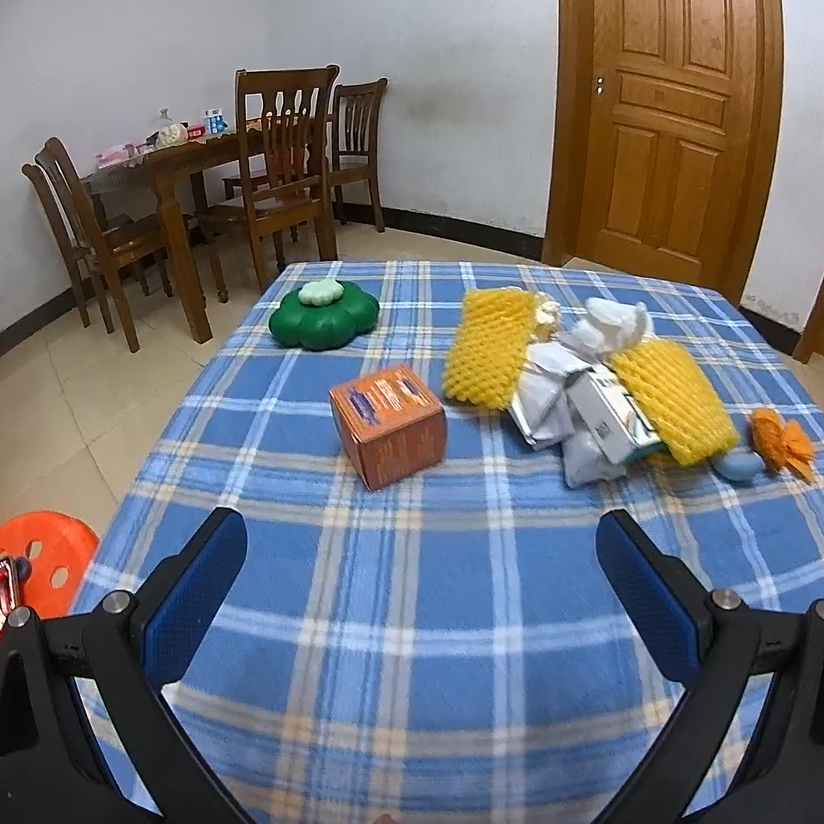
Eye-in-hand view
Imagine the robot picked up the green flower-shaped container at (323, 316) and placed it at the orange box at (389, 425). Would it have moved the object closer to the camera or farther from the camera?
Closer.
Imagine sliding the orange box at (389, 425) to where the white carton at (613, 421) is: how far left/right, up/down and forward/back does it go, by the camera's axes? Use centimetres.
11.3 cm to the right, 0.1 cm up, 0.9 cm back.
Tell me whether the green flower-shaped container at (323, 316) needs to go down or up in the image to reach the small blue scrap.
Down.
